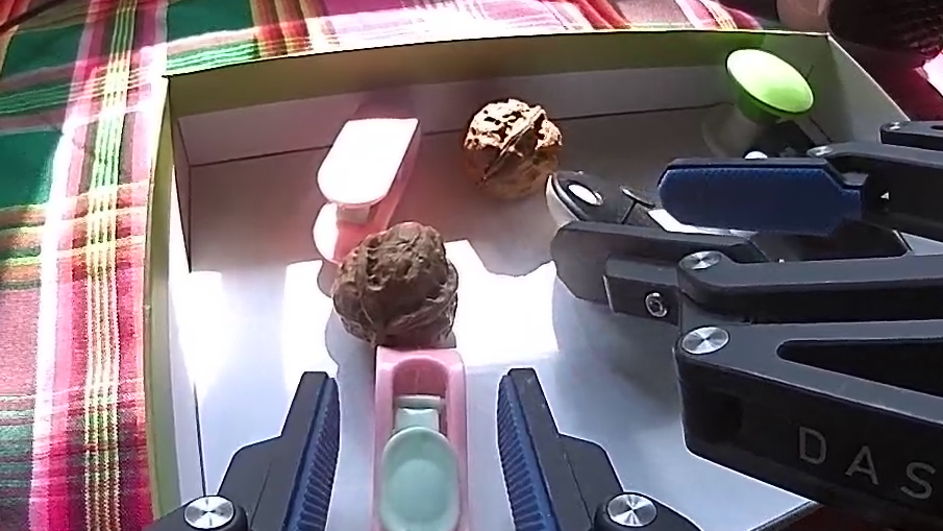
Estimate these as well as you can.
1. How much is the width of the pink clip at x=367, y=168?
2.1 cm
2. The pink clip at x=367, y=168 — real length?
4.2 cm
